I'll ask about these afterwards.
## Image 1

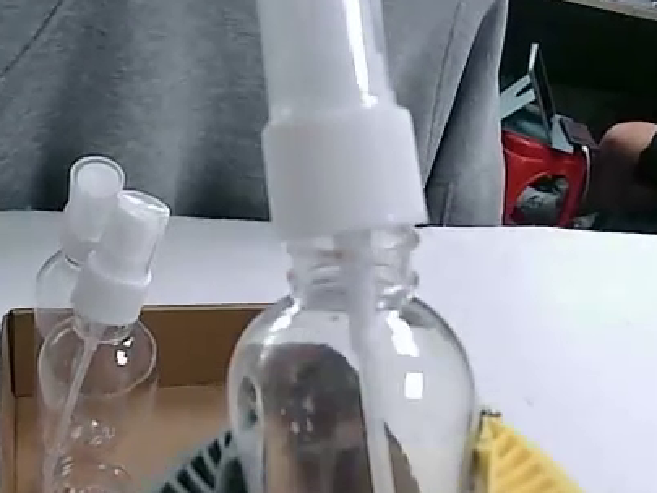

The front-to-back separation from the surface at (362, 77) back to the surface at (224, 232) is 48 cm.
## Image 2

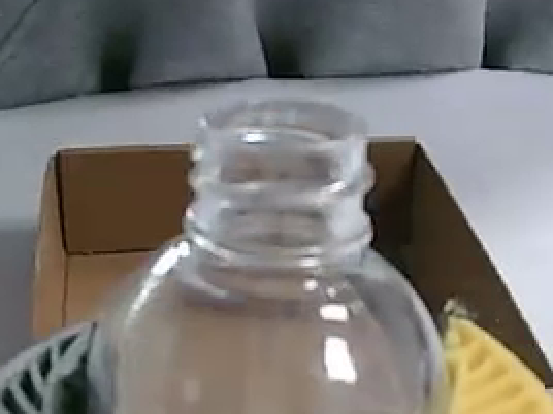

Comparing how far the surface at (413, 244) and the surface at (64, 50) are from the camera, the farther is the surface at (64, 50).
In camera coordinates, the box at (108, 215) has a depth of 42 cm.
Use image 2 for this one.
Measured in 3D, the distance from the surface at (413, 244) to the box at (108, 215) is 14 cm.
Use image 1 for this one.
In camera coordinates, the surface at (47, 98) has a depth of 52 cm.
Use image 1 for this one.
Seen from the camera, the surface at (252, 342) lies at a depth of 11 cm.
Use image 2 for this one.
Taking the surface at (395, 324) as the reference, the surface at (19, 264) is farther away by 29 cm.
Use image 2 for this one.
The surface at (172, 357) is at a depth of 10 cm.
